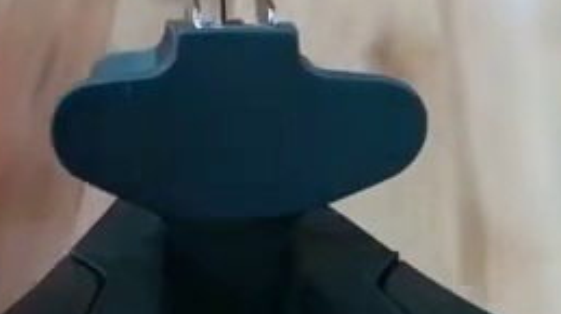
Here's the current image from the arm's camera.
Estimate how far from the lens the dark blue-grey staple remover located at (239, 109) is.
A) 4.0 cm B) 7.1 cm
B)
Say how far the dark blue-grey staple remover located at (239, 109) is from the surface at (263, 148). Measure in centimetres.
0.5 cm
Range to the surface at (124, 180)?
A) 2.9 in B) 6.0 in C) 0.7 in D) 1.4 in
A)
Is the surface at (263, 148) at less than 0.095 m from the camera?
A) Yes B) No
A)
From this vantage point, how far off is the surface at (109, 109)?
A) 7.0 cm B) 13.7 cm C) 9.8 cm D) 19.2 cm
A)
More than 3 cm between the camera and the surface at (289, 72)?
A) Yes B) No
A)
